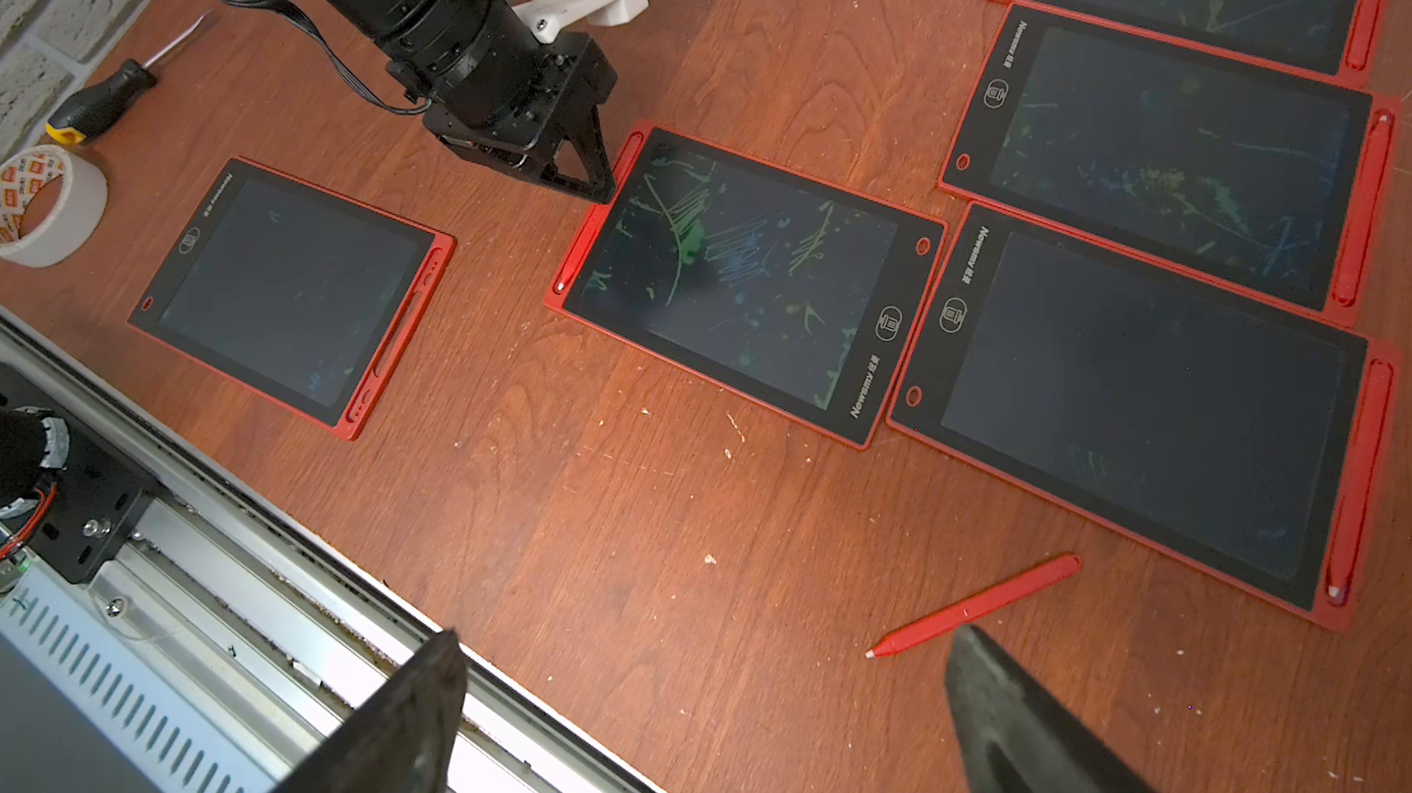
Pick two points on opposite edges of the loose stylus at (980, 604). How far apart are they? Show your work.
Actual span ≈ 11.8 cm
Opposite edges: (867, 656), (1079, 559)
Span in the image = sqrt((1079 - 867)^2 + (656 - 559)^2) = 233 px
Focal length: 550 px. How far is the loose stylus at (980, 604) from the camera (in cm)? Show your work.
Distance from the camera = focal length * actual span / span in the image = 550 * 11.8 / 233 = 27.9 cm
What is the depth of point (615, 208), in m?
0.364
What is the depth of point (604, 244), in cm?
35.9
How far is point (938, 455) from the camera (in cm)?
30.2
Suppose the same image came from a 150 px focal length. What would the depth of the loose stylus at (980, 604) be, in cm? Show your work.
Distance from the camera = focal length * actual span / span in the image = 150 * 11.8 / 233 = 7.6 cm
